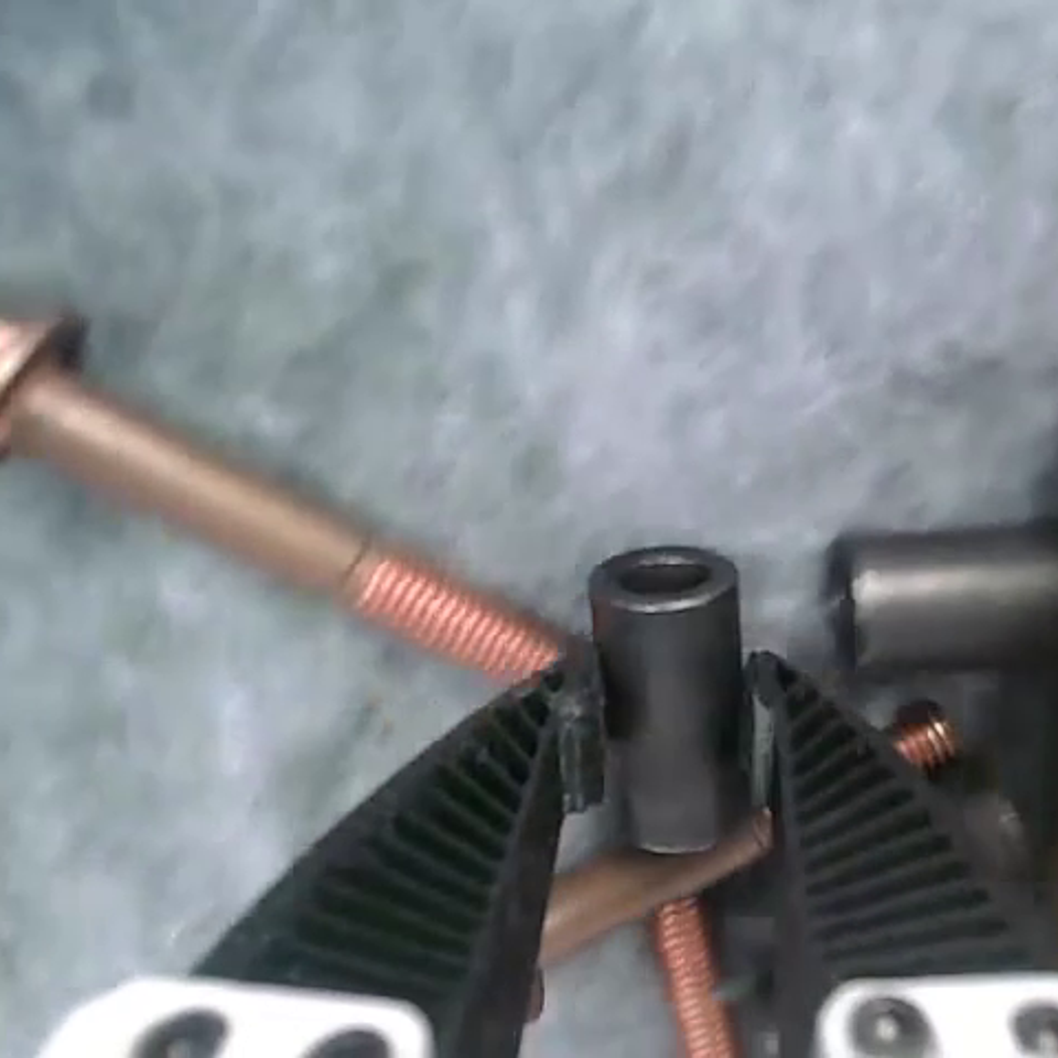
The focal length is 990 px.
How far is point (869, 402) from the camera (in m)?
0.129
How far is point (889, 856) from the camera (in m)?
0.091
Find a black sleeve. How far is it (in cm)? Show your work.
Location: (662, 686)
Edge pixels: (660, 548), (687, 851)
Size in pixels = sqrt((687 - 660)^2 + (851 - 548)^2) = 304 px
Actual size: about 3.6 cm
Distance from the camera = focal length * actual size / size in pixels = 990 * 3.6 / 304 = 11.7 cm
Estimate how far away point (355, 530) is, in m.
0.122
